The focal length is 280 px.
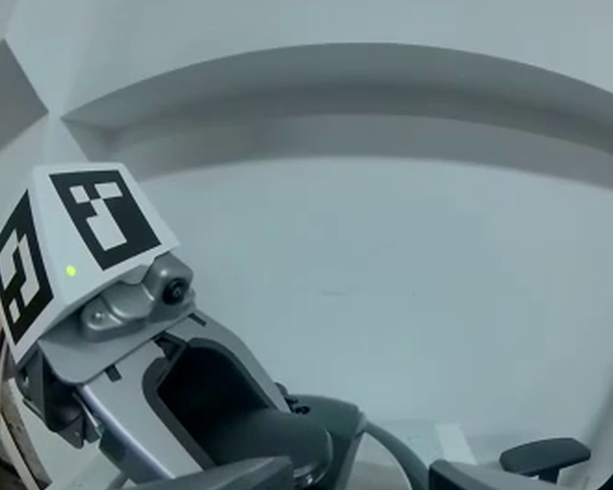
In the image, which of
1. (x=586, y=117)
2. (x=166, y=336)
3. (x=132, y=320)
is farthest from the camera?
(x=586, y=117)

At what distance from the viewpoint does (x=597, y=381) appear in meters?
0.44

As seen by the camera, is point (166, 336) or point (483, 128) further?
point (483, 128)

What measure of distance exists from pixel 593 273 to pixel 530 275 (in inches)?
7.59

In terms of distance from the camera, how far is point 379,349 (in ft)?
1.87

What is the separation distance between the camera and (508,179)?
0.53 meters

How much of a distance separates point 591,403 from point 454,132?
816mm

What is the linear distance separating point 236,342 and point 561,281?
27.72 inches

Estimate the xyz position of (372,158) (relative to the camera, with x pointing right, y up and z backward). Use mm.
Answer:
(131, 183, -587)

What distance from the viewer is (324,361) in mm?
593

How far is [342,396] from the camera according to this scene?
580 mm

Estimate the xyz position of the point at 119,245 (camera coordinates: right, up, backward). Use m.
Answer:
(-0.090, 0.004, -0.131)

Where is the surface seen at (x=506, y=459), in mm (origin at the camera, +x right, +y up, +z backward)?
(391, -411, -355)

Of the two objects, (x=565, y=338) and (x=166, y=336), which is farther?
(x=565, y=338)

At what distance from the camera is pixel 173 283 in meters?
0.15

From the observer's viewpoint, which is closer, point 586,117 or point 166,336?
point 166,336

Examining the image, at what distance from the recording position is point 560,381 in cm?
47.1

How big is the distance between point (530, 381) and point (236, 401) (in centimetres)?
70.9

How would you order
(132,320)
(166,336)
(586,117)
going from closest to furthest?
(132,320) < (166,336) < (586,117)

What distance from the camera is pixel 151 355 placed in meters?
0.13

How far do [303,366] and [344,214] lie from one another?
1.148 feet

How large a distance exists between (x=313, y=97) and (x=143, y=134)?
0.42 metres

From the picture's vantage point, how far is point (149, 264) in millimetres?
144
